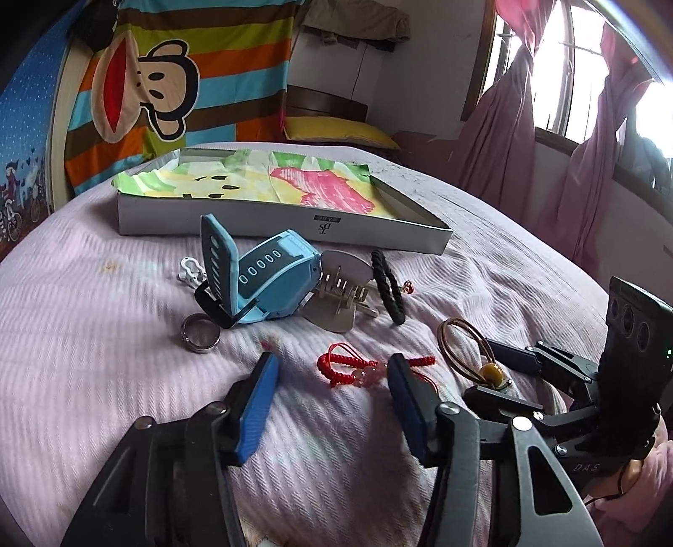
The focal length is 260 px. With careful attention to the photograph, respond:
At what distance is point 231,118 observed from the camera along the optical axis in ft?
3.754

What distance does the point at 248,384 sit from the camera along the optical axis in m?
0.086

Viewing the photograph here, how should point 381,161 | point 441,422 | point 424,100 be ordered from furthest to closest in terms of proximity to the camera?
1. point 424,100
2. point 381,161
3. point 441,422

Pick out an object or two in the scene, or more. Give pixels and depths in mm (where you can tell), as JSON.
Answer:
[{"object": "blue watch", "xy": [269, 282], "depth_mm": 119}, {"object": "white clip", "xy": [189, 269], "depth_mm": 153}, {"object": "silver ring", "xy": [200, 333]}, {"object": "black hair tie", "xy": [388, 286]}, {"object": "red cord bracelet", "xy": [361, 368]}, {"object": "shallow grey tray", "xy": [286, 227]}]

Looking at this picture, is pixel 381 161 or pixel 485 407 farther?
pixel 381 161

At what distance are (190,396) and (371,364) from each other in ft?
0.272

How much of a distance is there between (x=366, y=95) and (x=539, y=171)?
1428 mm

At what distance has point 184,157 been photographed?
32.4cm

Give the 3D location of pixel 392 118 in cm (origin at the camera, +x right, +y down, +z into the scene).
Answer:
(41.6, -122.2, 148.3)

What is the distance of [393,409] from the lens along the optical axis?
0.328ft

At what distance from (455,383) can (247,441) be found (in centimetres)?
11.3

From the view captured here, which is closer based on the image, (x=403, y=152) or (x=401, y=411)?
(x=401, y=411)

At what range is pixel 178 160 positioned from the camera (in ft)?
1.051

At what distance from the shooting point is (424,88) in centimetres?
118.2

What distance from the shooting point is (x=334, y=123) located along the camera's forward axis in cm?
123.3

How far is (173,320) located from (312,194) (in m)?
0.287

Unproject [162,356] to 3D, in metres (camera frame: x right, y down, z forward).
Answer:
(-0.075, 0.028, 0.094)

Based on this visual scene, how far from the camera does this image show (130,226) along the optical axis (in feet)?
0.514
